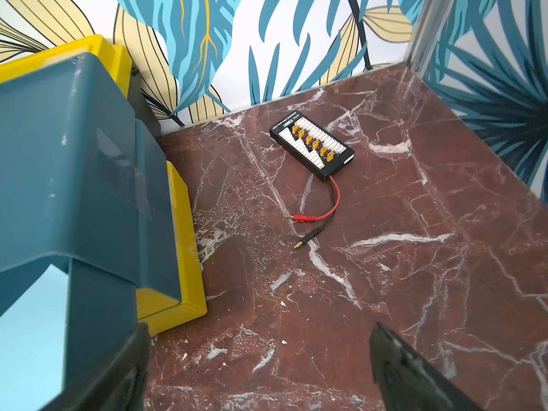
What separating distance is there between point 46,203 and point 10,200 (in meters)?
0.027

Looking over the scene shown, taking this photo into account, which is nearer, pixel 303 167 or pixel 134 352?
pixel 134 352

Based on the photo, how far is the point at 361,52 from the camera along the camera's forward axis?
0.496 metres

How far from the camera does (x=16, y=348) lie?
140 mm

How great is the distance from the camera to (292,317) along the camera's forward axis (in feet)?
0.960

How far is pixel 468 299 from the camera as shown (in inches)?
11.22

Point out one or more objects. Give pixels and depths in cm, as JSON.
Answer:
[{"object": "black connector board", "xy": [313, 142], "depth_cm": 40.4}]

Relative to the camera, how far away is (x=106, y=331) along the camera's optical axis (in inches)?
5.68

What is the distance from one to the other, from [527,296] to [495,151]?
0.252 metres

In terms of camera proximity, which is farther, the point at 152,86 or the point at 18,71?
the point at 152,86

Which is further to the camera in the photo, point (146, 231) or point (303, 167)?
point (303, 167)

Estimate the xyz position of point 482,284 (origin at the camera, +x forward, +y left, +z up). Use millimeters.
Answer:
(291, -245, -87)

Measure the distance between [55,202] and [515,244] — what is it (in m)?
0.469

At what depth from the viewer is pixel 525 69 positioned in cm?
35.6

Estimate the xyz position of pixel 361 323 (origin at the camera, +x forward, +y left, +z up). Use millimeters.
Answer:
(283, -102, -130)

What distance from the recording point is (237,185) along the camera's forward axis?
0.398m

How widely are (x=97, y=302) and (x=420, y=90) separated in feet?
1.861

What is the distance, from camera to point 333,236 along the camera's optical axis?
0.337 metres
